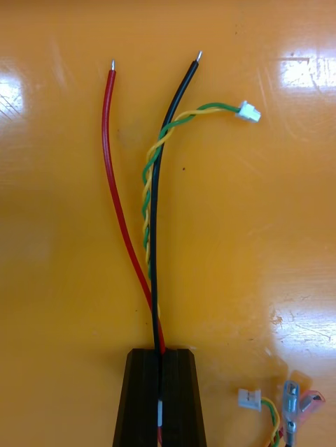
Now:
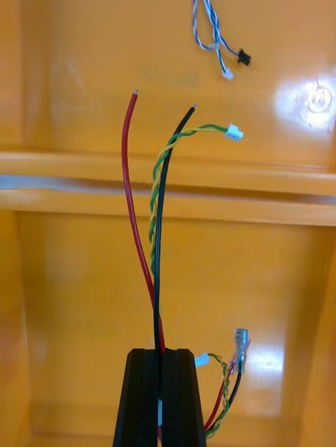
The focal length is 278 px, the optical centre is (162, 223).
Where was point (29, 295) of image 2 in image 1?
out of view
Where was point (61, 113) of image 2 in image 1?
out of view
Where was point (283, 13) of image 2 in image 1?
out of view
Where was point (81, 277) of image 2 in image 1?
out of view
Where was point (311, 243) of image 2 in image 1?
out of view
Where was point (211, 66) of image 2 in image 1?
out of view
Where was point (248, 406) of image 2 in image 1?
out of view
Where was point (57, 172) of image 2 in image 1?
out of view
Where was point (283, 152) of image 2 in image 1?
out of view
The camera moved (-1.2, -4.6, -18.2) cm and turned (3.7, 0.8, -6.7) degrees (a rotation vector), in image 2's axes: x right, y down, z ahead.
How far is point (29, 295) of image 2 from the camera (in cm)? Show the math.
Same point in image 1: out of view, so can't triangulate
Depth by eye ≈ 27.7 cm
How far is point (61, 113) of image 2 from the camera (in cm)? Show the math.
Same point in image 1: out of view, so can't triangulate
Depth by eye ≈ 24.0 cm
